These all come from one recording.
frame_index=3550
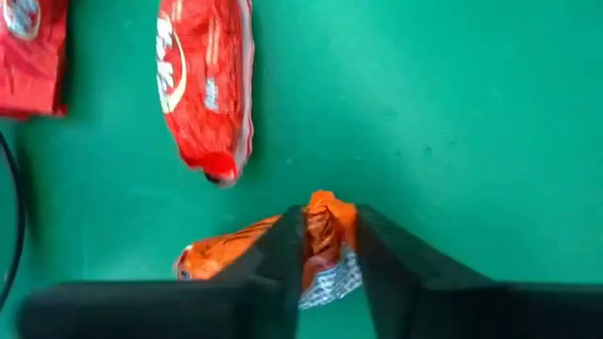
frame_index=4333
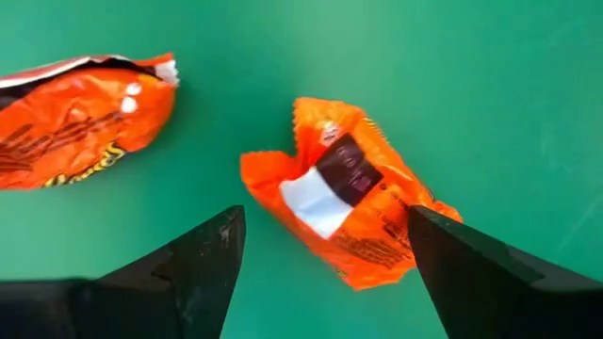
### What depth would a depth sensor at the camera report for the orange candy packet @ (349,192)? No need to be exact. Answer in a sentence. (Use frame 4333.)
The orange candy packet @ (349,192) is at a depth of 0.10 meters.

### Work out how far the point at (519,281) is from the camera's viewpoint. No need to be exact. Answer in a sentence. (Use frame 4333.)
The point at (519,281) is at a depth of 0.06 meters.

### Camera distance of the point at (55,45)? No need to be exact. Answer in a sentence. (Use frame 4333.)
The camera sees the point at (55,45) at a depth of 0.10 meters.

